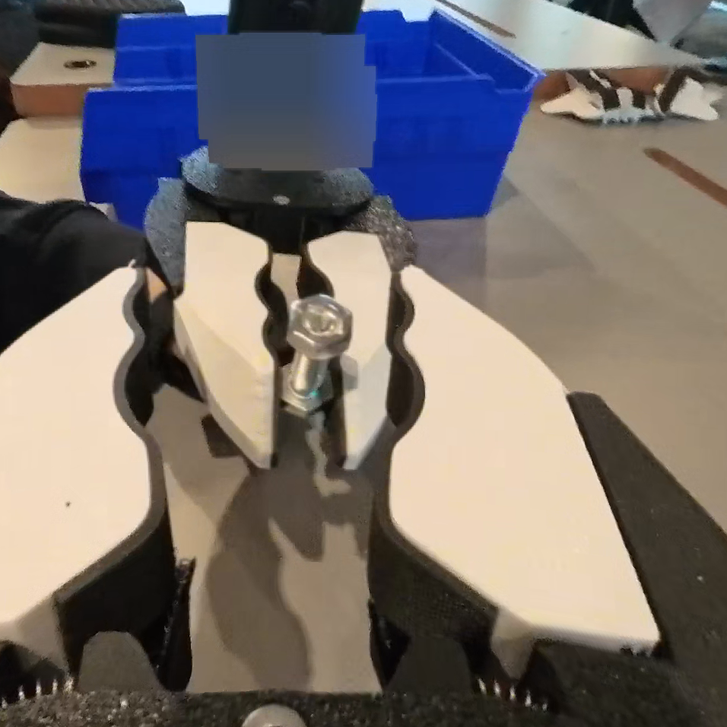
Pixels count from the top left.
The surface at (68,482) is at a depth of 2.8 inches.
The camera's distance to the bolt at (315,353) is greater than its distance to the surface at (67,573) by 3.1 inches.
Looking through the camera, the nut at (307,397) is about 6.0 inches away.
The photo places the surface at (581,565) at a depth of 2.8 inches.
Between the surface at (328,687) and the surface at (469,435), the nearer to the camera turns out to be the surface at (469,435).
